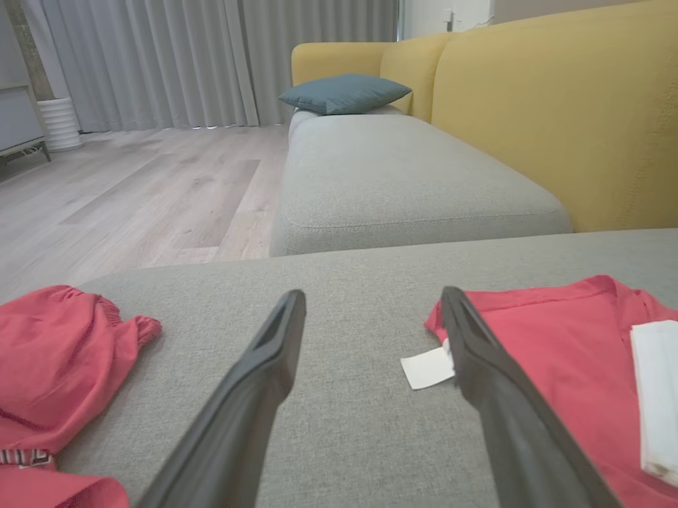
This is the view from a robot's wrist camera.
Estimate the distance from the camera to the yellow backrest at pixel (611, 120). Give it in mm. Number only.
555

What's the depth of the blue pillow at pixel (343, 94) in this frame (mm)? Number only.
1568

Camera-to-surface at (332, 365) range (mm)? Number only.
247

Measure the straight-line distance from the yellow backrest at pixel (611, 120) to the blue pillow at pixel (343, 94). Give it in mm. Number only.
1207

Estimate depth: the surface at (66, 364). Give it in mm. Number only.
228

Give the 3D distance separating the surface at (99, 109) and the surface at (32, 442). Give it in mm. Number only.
4123

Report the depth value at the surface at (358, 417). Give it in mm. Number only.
208

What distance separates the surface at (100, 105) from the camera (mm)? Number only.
3423

